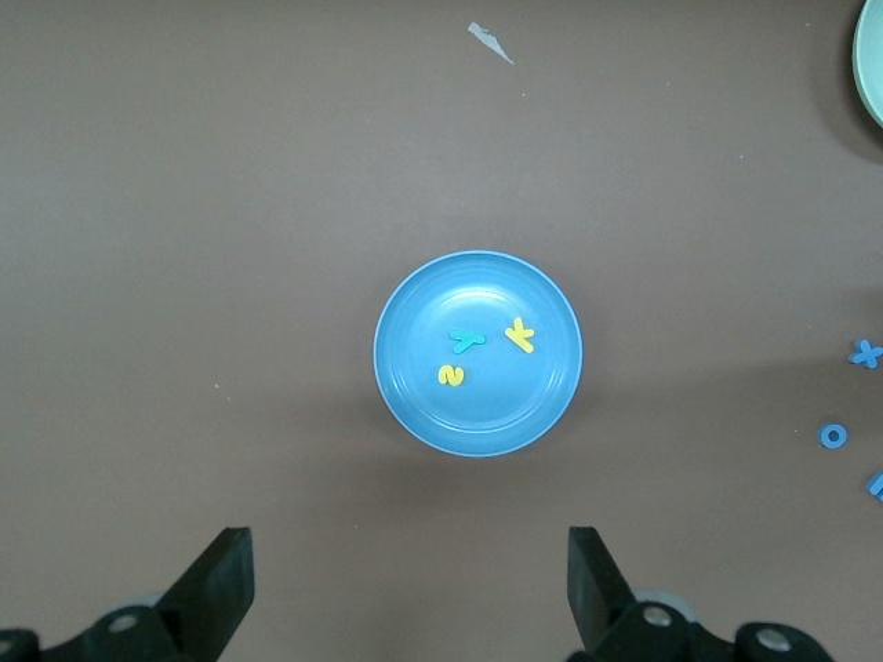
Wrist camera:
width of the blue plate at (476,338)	0.196 meters
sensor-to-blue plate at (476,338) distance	0.522 meters
